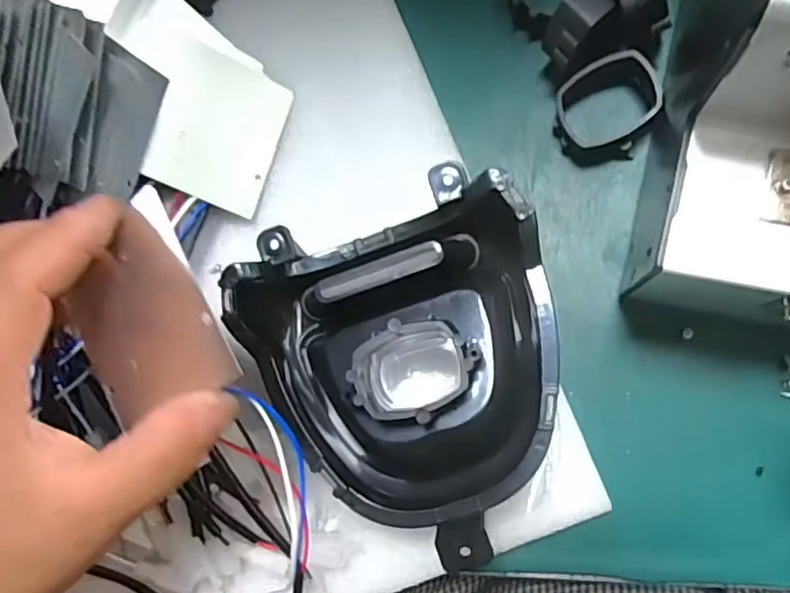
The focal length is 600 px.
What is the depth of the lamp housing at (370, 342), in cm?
27.0
